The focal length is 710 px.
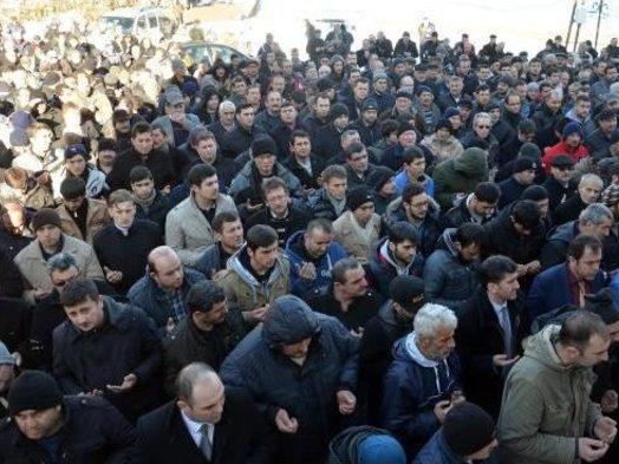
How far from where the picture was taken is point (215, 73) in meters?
15.7

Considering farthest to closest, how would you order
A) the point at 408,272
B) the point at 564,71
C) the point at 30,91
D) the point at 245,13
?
the point at 245,13 > the point at 564,71 > the point at 30,91 > the point at 408,272

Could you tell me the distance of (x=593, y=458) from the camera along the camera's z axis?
3.58 m

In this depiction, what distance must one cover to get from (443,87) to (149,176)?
8.42 metres

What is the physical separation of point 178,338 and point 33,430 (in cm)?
115

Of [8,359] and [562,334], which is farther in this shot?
[8,359]

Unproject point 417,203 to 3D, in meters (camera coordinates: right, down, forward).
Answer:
(0.94, -0.25, 6.19)

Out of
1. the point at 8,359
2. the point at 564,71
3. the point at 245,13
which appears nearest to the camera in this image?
the point at 8,359

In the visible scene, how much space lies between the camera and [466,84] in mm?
15091

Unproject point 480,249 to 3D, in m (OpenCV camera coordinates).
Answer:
(1.29, 0.13, 5.35)

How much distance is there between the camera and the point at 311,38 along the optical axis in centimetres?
2151

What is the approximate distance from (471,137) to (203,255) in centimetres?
528

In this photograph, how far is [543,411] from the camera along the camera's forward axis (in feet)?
11.7

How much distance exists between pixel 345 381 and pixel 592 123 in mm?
7277

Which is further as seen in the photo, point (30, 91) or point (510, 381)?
point (30, 91)

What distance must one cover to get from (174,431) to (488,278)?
2160 millimetres

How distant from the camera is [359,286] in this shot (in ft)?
15.6

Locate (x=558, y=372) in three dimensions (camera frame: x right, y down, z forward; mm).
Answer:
(1253, 709, 3556)

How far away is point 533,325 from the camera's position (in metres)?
4.53

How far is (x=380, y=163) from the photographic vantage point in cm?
885

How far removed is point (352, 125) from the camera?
404 inches

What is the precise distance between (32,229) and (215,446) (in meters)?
3.20

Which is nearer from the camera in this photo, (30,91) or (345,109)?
(345,109)
